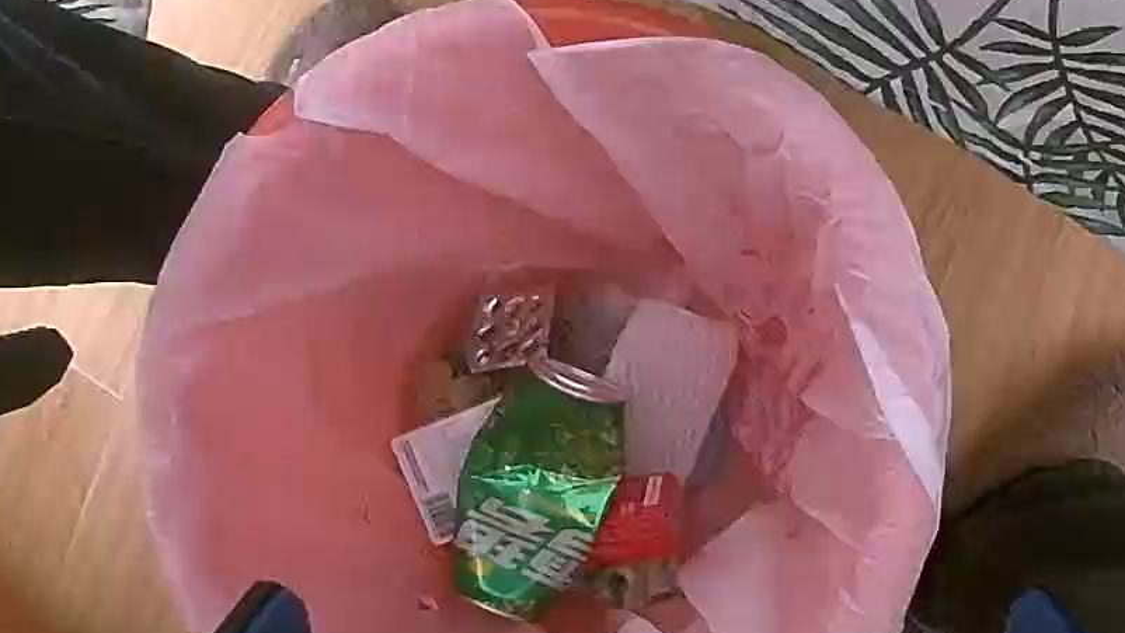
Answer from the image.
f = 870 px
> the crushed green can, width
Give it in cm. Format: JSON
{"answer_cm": 8.2}
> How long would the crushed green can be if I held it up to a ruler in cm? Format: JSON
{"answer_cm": 14.0}
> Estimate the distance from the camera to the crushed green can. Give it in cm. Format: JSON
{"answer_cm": 46.5}
